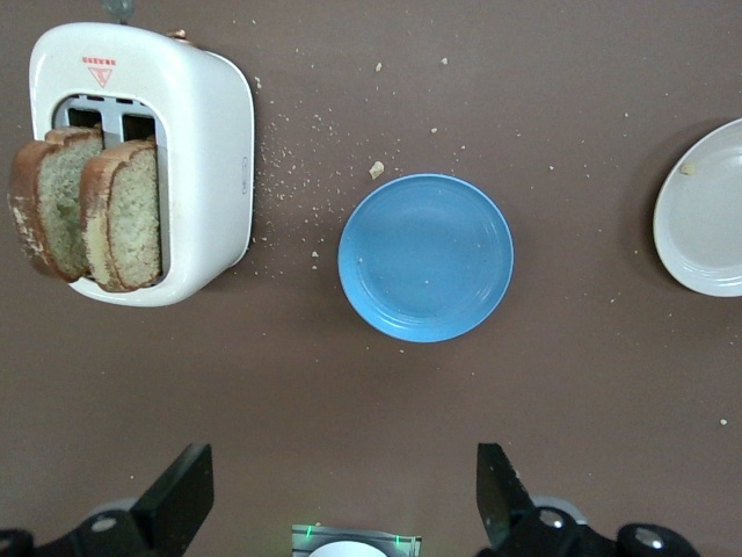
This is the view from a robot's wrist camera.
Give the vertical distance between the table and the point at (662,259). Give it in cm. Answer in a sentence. It's 2.0 cm up.
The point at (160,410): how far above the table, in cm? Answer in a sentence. Its height is 0.0 cm.
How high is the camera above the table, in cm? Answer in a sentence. It's 51.2 cm up.
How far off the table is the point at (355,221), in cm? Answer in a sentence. It's 1.7 cm up.
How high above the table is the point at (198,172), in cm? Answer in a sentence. Its height is 15.0 cm.
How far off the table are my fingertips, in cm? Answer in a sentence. The drop is 37.7 cm.
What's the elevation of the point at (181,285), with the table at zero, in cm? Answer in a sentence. Its height is 15.8 cm.
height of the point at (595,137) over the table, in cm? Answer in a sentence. Its height is 0.0 cm.
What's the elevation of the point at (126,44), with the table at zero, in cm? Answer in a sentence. Its height is 15.9 cm.
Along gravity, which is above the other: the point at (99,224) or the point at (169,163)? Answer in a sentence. It's the point at (99,224).
